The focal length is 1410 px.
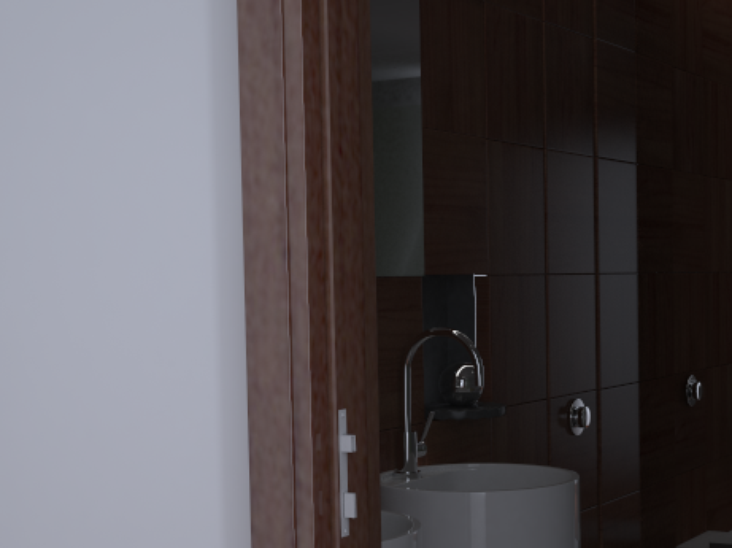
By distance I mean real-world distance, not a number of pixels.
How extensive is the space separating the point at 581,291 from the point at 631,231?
38 cm

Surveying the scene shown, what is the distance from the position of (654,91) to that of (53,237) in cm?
268

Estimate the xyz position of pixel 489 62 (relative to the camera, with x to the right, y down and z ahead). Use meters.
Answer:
(0.29, -0.49, 3.33)

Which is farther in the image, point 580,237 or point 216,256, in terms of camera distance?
point 580,237

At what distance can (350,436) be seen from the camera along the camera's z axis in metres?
1.49

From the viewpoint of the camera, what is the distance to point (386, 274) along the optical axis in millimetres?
2912

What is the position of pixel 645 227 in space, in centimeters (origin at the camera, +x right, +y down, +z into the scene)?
(81, -13, 408)

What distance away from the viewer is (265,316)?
4.90 feet

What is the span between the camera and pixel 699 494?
3.99 metres

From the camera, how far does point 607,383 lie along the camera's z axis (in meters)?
3.88

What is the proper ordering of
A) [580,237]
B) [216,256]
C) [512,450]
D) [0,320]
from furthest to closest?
[580,237] > [512,450] > [0,320] > [216,256]

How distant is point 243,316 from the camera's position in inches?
62.1

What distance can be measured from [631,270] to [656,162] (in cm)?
32

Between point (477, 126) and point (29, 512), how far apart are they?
178cm

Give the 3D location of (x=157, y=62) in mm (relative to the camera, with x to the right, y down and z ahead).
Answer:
(-238, -241, 1638)

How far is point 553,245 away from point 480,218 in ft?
1.30

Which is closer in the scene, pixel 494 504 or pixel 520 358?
pixel 494 504

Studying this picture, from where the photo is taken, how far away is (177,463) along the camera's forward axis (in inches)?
64.1

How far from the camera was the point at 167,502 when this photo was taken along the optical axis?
1.64 meters

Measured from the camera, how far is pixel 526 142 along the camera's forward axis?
3494 millimetres

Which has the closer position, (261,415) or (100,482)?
(261,415)

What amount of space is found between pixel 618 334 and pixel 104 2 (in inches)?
100

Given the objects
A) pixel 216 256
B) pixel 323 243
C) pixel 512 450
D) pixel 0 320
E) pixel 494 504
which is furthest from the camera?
pixel 512 450
